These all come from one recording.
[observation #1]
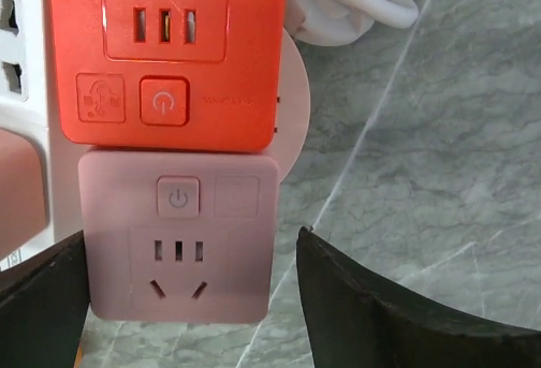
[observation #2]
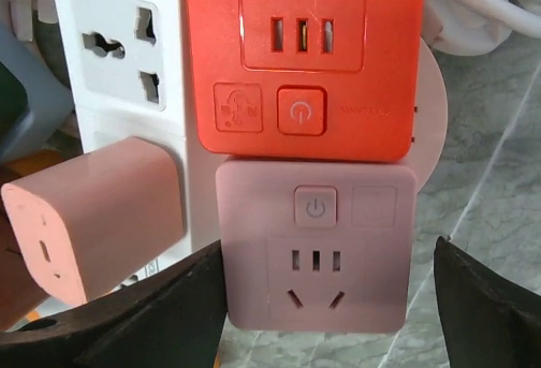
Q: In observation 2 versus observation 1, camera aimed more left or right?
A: Left.
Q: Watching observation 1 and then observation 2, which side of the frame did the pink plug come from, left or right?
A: Left.
